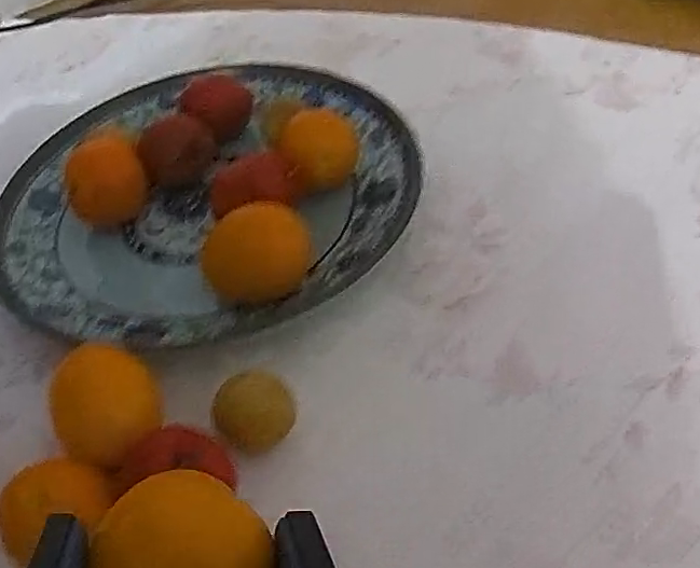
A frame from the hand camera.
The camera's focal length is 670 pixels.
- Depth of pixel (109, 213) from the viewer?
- About 24.6 cm.
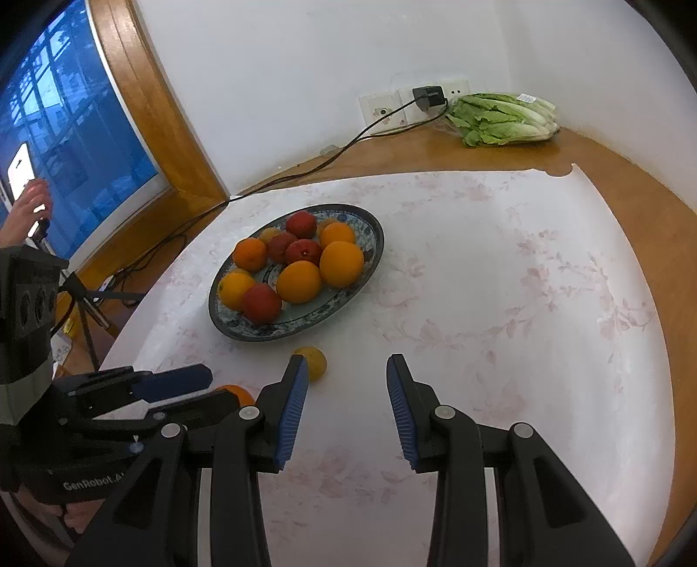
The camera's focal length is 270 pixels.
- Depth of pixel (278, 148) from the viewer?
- About 48.6 cm.
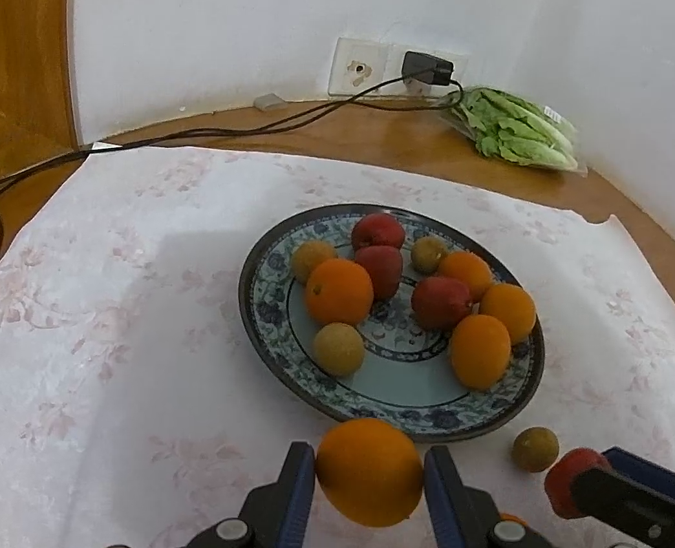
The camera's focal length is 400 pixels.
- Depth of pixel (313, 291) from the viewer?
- About 19.3 cm.
